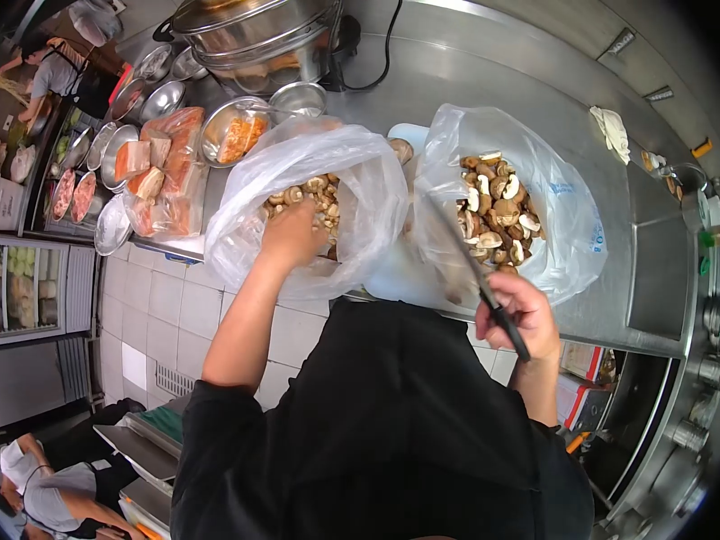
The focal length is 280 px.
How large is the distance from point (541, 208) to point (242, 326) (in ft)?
1.568

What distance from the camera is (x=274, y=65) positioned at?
0.401 m

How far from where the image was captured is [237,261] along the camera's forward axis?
41.2 cm

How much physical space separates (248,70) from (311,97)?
0.487ft

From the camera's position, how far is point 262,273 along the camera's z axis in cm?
35.8

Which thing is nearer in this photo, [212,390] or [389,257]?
[212,390]

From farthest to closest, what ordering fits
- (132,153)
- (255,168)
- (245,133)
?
1. (245,133)
2. (132,153)
3. (255,168)

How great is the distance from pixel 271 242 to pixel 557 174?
17.34 inches

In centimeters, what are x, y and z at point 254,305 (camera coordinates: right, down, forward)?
(-14.0, 4.7, 34.8)

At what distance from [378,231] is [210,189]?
0.407 m

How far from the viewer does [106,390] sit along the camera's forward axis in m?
1.501

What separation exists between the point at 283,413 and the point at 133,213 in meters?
0.500

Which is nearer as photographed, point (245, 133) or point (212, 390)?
point (212, 390)

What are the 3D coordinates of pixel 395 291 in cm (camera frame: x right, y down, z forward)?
(6.1, 3.7, 46.9)

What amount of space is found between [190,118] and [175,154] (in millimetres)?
98

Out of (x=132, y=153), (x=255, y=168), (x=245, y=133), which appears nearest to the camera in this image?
(x=255, y=168)

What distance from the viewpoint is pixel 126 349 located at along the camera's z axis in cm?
152.1

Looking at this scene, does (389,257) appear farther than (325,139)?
Yes

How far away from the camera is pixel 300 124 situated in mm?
402

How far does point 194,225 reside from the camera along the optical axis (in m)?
0.502

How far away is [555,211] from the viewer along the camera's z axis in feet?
1.089

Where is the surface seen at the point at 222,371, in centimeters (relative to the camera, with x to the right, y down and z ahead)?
(-18.2, 13.6, 32.0)

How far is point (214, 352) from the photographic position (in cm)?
32.8
